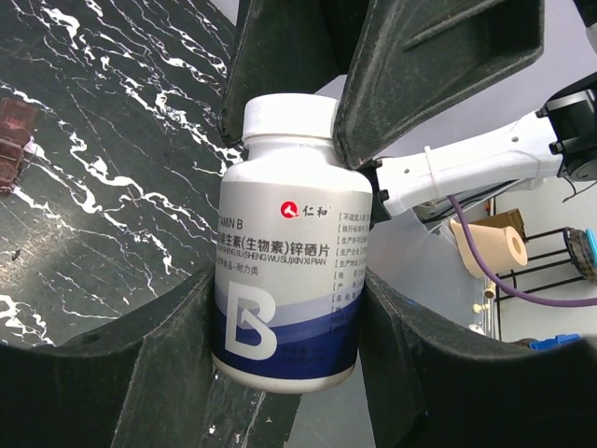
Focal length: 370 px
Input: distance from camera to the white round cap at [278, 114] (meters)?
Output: 0.105 meters.
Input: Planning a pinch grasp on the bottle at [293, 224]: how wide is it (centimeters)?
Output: 4.6 centimeters.
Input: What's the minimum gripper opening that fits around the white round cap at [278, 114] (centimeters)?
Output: 1.2 centimeters.
